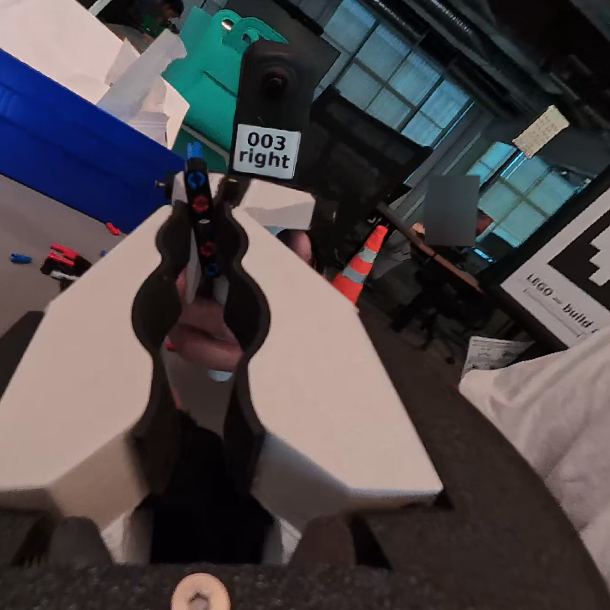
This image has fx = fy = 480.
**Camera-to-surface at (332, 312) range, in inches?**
3.9 inches

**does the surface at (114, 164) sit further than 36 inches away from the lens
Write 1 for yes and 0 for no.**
0

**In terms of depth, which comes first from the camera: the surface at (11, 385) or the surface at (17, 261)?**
the surface at (11, 385)

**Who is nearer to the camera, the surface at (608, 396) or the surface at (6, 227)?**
the surface at (6, 227)

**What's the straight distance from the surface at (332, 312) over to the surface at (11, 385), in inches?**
2.4 inches

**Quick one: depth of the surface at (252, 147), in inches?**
11.6 inches

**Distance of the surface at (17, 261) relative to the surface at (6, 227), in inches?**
1.8 inches

